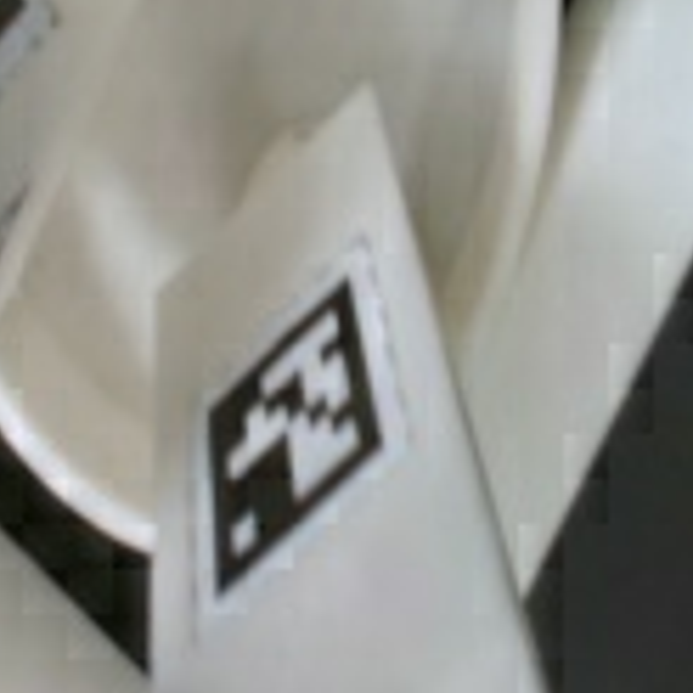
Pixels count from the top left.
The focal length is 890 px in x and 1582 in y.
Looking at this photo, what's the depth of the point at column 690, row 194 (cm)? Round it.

Its depth is about 13 centimeters.

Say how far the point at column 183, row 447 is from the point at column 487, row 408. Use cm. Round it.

Estimated: 5 centimeters.

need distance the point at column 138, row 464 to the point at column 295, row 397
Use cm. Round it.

Roughly 6 centimeters.

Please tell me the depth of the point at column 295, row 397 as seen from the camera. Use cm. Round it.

About 10 centimeters from the camera.

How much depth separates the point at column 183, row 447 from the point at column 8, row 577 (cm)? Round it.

By about 6 centimeters.

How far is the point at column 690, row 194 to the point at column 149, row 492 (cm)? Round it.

The distance is about 9 centimeters.

